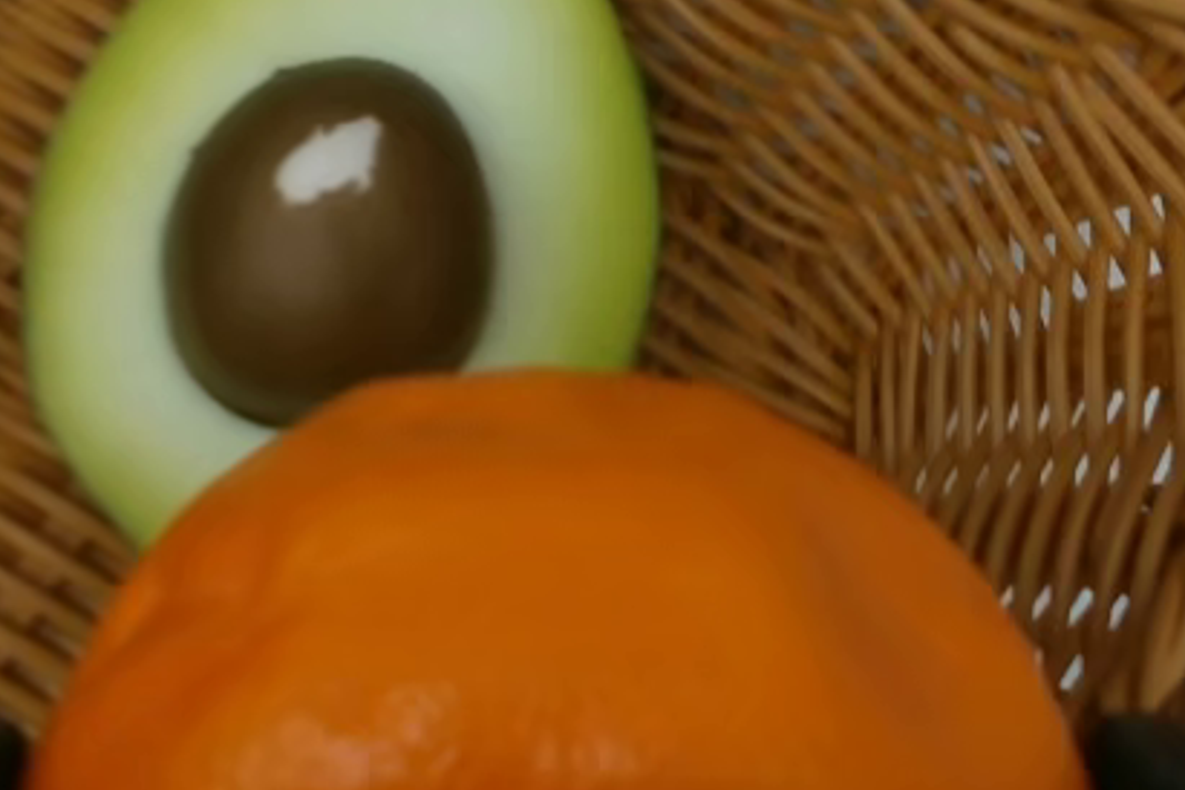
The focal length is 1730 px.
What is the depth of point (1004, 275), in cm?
22.2
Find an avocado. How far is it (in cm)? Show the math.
Pixel: (350, 154)
Endpoints: (28, 264), (623, 44)
Apparent size = √((623 - 28)² + (264 - 44)²) = 634 px
Real size ≈ 6.9 cm
Depth = focal length · real size / apparent size = 1730 · 6.9 / 634 = 18.8 cm
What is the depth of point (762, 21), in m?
0.215
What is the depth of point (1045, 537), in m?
0.208
